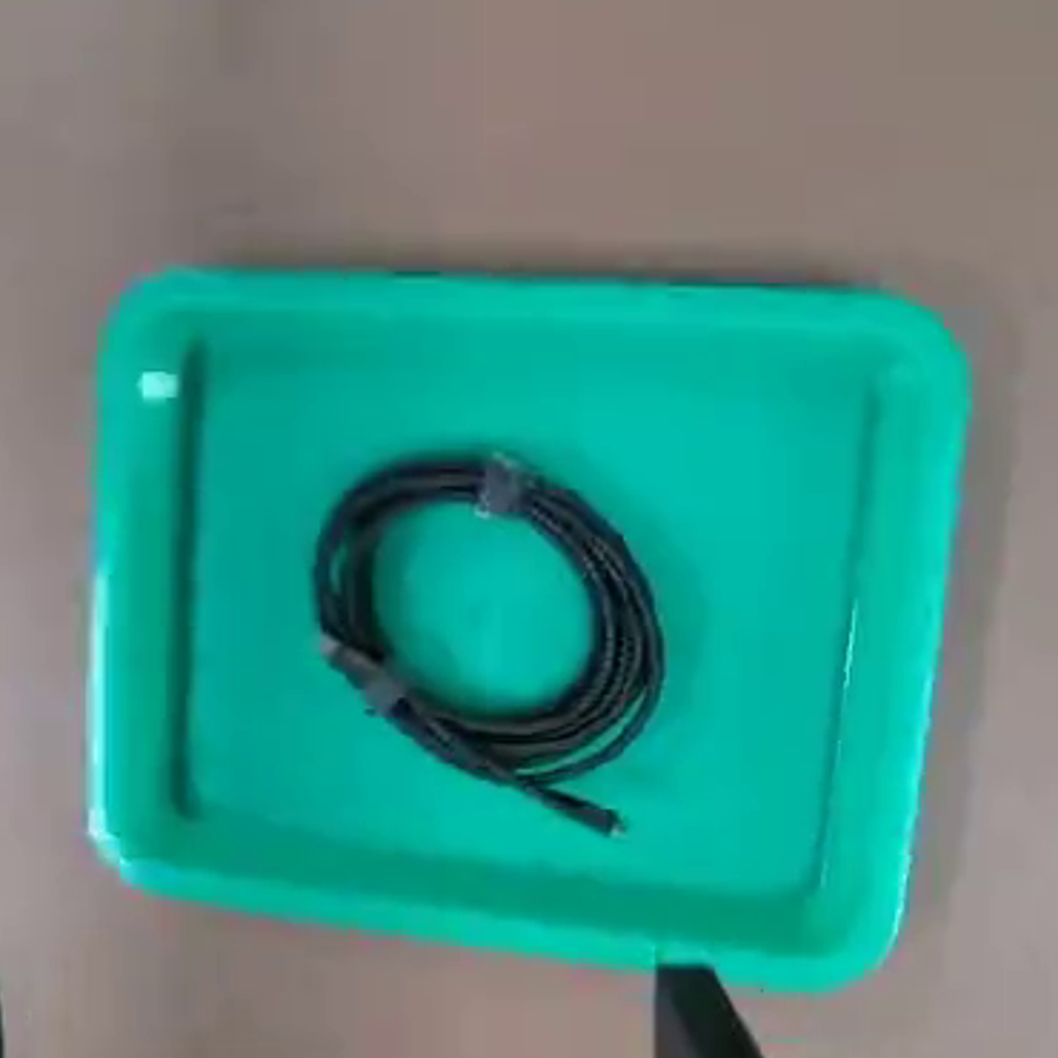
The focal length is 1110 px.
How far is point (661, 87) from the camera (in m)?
0.427
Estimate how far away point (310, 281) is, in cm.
44.3
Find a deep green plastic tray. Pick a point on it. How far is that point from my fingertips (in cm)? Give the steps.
Where the fingertips would meet: pixel (337, 973), depth: about 15.6 cm
Deep green plastic tray: pixel (770, 839), depth: about 44.7 cm
Forward = object depth - fingertip depth = 44.7 - 15.6 = 29.1 cm
Right of the fingertips: about 15.9 cm
Down from the fingertips: about 4.8 cm
Distance = sqrt(forward^2 + right^2 + down^2) = sqrt(29.1^2 + 15.9^2 + 4.8^2) = 33.5 cm
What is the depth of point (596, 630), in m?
0.445
